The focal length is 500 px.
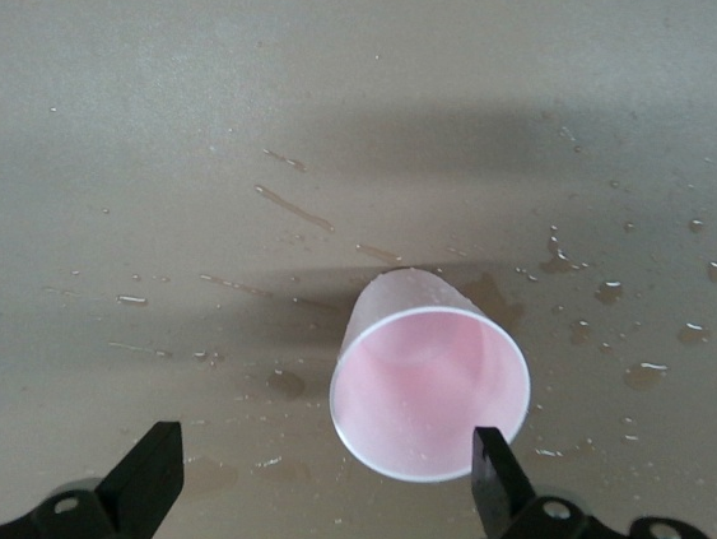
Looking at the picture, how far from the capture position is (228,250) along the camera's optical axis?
25.5 centimetres

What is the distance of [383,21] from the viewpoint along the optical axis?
0.738 feet

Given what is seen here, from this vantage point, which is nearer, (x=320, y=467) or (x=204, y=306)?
(x=204, y=306)

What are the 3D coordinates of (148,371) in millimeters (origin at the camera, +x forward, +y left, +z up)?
(275, 117, -57)

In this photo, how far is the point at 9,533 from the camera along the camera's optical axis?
0.336ft

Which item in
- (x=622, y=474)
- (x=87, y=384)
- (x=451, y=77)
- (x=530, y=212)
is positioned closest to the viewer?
(x=451, y=77)

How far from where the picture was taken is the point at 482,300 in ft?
0.88

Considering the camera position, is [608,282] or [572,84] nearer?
[572,84]

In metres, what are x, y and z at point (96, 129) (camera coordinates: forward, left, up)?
(0.236, 0.126, 0.067)

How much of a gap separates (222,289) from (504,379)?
0.487ft

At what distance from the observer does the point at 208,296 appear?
262 millimetres

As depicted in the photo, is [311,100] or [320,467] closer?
[311,100]

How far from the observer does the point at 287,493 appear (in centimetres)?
30.3

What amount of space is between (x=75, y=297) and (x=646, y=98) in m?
0.31

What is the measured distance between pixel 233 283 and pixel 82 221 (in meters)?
0.08

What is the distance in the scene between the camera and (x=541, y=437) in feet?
0.97

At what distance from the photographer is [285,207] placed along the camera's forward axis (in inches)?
9.82

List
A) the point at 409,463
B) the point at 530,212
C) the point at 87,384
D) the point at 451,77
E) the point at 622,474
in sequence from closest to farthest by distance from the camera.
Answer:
the point at 409,463 → the point at 451,77 → the point at 530,212 → the point at 87,384 → the point at 622,474

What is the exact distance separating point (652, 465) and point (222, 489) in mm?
266

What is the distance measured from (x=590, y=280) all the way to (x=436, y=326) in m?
0.09

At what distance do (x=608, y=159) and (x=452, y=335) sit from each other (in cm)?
11.9

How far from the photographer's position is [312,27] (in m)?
0.23

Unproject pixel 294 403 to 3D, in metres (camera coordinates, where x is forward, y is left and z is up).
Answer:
(0.284, 0.037, -0.077)
